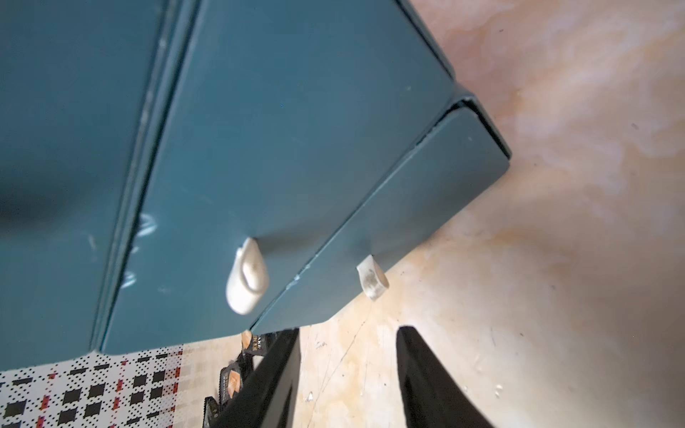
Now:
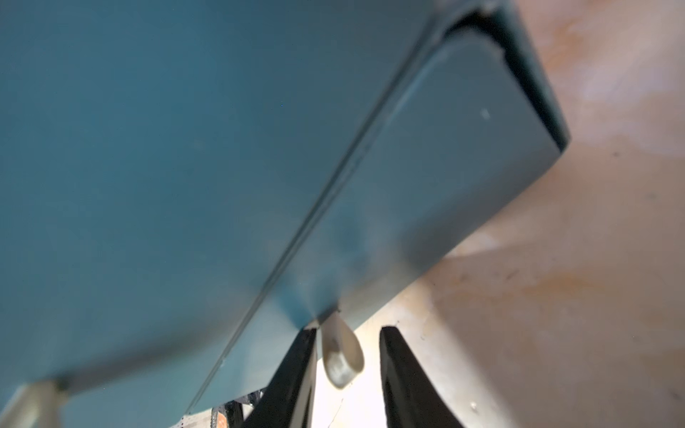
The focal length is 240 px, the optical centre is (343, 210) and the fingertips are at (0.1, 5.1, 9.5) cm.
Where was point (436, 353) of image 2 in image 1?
[428, 289]
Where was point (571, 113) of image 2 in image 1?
[512, 139]
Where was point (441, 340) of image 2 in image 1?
[432, 279]
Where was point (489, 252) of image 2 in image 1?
[466, 221]
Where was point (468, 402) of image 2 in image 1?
[449, 315]
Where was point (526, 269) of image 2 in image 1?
[487, 229]
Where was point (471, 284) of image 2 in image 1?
[454, 241]
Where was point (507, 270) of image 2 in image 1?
[476, 231]
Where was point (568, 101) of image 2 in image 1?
[510, 131]
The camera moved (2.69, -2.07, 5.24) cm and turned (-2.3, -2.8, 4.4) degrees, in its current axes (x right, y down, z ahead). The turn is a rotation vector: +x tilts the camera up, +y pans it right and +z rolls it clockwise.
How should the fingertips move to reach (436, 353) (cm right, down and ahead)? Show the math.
Match in image 1: (428, 289)
Lens distortion: small
With the camera's turn undone = (428, 289) rotated by (2.3, 2.8, -4.4) degrees = (446, 273)
Disparity in y = 273 - 353 = -80 px
Pixels from centre = 273 - 210 = 63 px
Depth = (focal length * move down - pixels from centre * move ahead) / disparity = (240 * (-2.07) - 63 * 5.24) / (-80) = (-496.8 - 330.12) / (-80) = -826.92 / (-80) = 10.3 cm
Right of the camera: about 4.0 cm
Down from the camera: about 5.7 cm
From the fingertips = (right, down, depth) - fingertips = (4.0, 5.7, 10.3) - (0.1, 5.1, 9.5) = (3.9, 0.6, 0.8) cm
Would the fingertips close on that exact spot? maybe
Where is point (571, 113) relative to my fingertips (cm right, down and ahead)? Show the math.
Match in image 1: (512, 139)
Lens distortion: small
With the camera's turn undone = (512, 139) rotated by (2.3, 2.8, -4.4) degrees = (526, 112)
Disparity in x = 526 - 571 = -45 px
Pixels from centre = 526 - 343 = 183 px
Depth = (focal length * move right - pixels from centre * move ahead) / disparity = (240 * 2.69 - 183 * 5.24) / (-45) = (645.6 - 958.92) / (-45) = -313.32 / (-45) = 7.0 cm
Right of the camera: about 6.6 cm
Down from the camera: about -2.6 cm
From the fingertips = (right, down, depth) - fingertips = (6.6, -2.6, 7.0) - (0.1, 5.1, 9.5) = (6.5, -7.7, -2.5) cm
Would the fingertips close on that exact spot? no
